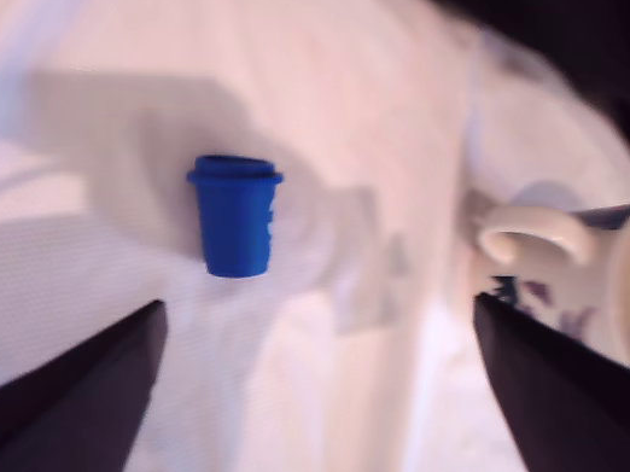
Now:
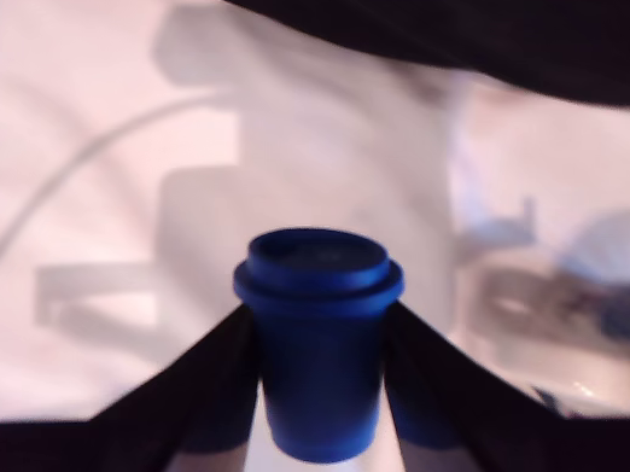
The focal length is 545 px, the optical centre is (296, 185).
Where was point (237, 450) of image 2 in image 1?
on the gripper
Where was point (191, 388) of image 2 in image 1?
on the gripper
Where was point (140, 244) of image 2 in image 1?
[237, 65]
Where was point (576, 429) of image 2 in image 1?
on the gripper
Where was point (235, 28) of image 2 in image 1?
out of view
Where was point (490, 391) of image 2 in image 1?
on the gripper
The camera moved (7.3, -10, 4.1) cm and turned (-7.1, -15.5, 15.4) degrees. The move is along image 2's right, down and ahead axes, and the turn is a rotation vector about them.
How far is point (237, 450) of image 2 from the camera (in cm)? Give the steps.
Same point in image 1: it moves with the camera, so can't triangulate
Estimated depth ~ 10.5 cm
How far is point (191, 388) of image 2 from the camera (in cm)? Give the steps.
Same point in image 1: it moves with the camera, so can't triangulate
Estimated depth ~ 8.8 cm
